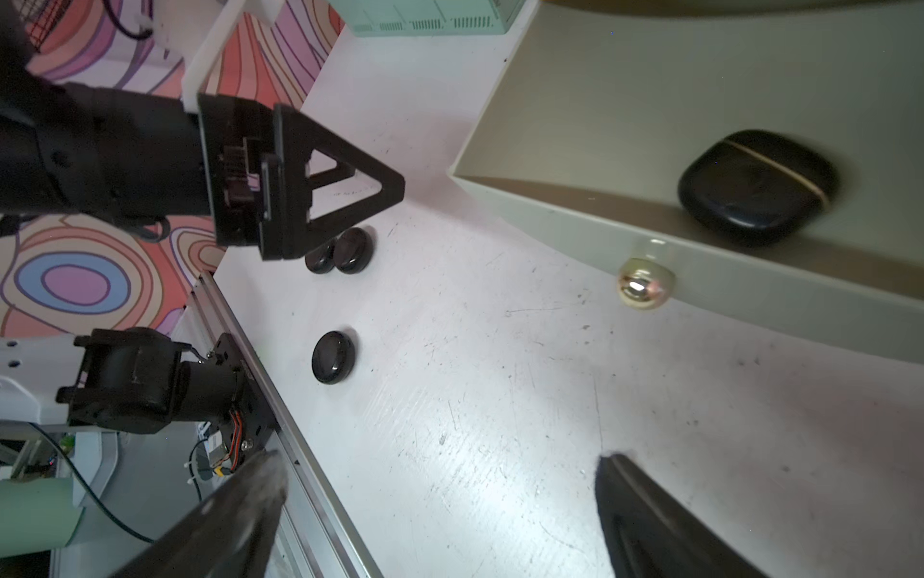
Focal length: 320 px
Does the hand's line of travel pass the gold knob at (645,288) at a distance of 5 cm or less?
Nope
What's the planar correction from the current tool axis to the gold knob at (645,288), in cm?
Right 8.9 cm, up 2.3 cm
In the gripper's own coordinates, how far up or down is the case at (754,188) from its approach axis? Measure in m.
Up 0.059 m
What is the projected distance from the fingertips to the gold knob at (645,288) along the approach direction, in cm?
6.9 cm
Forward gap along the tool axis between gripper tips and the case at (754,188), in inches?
3.8 in
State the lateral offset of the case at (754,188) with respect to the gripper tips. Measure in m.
Right 0.146 m
